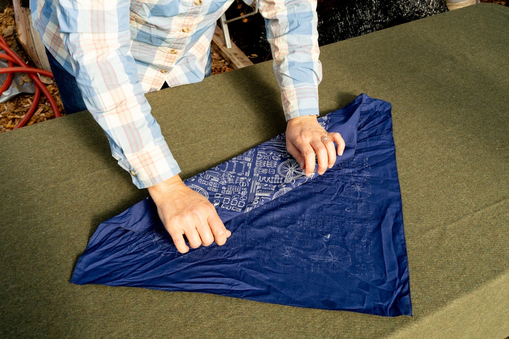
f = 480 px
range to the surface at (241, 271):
775mm.
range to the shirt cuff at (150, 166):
788mm.
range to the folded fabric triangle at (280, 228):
832mm.
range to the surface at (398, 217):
846mm.
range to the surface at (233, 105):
1093mm.
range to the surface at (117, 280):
767mm.
